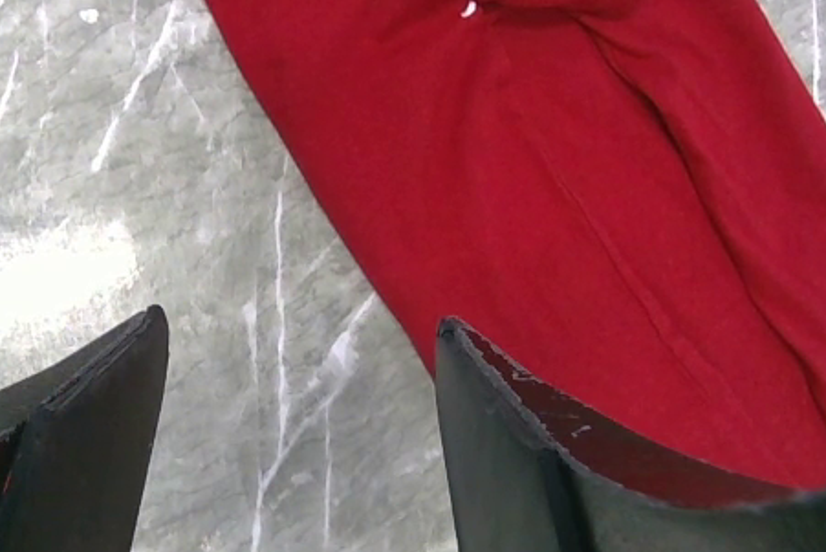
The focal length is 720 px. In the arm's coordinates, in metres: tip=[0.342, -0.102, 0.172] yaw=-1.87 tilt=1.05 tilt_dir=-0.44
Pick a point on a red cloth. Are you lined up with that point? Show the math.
Red cloth: at (592, 167)
Spot straight below the gripper: (223, 345)
Offset right in the image ≈ 0.173 m
Offset up in the image ≈ 0.088 m
Image right, in the arm's axes = (cos(yaw), sin(yaw)) = (cos(-1.87), sin(-1.87)) = (-0.295, -0.956)
Image up, in the arm's axes = (-sin(yaw), cos(yaw)) = (0.956, -0.295)
Move = offset right × image right + offset up × image up = 0.173 × (-0.295, -0.956) + 0.088 × (0.956, -0.295) = (0.033, -0.191) m
New position = tip + move = (0.342, -0.102) + (0.033, -0.191) = (0.375, -0.293) m
Length of the move = √(0.033² + (-0.191)²) = 0.194 m
Lined up (within 0.02 m)? 0.194 ≥ 0.02, so no
